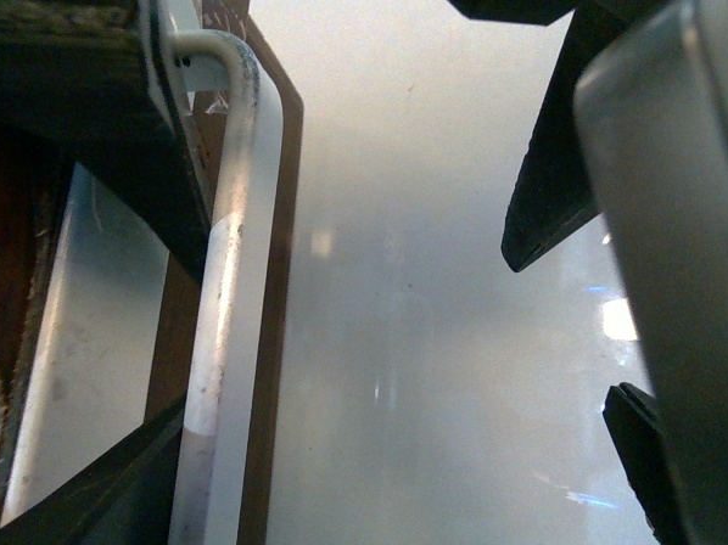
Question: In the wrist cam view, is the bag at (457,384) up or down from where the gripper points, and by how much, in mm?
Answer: Not visible

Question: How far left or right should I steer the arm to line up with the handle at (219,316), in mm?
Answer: left 34

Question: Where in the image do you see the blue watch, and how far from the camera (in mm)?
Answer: No blue watch in this image

